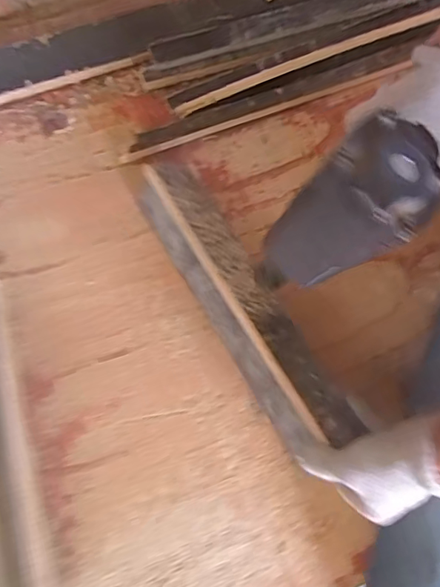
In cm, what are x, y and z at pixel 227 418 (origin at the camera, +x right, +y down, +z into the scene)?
(1.3, 13.8, 54.6)

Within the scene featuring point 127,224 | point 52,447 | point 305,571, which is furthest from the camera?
point 127,224

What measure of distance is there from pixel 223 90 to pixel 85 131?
177 millimetres

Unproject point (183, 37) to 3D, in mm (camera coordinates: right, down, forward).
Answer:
(-37, -315, 653)

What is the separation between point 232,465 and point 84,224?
325mm

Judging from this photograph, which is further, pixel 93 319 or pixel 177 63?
pixel 177 63

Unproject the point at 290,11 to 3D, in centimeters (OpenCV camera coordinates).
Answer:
(9.7, -36.0, 65.0)

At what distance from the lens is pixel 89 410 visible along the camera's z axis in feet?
1.855

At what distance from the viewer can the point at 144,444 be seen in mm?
547

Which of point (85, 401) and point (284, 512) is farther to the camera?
point (85, 401)

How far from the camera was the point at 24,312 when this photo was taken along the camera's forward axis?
1.987ft

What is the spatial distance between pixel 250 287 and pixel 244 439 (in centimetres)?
16.4

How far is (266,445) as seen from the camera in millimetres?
533

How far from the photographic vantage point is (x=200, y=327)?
1.901 ft

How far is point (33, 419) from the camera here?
567 millimetres

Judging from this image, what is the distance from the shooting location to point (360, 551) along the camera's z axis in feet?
1.607

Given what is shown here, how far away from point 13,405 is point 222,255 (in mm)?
264

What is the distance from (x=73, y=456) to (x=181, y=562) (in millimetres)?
155

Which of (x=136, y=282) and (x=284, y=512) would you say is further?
(x=136, y=282)

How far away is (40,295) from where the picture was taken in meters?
0.610

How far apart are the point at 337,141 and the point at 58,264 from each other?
36.8 centimetres

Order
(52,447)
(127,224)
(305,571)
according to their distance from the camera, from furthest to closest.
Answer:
(127,224), (52,447), (305,571)

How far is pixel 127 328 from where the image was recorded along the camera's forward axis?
1.922 feet
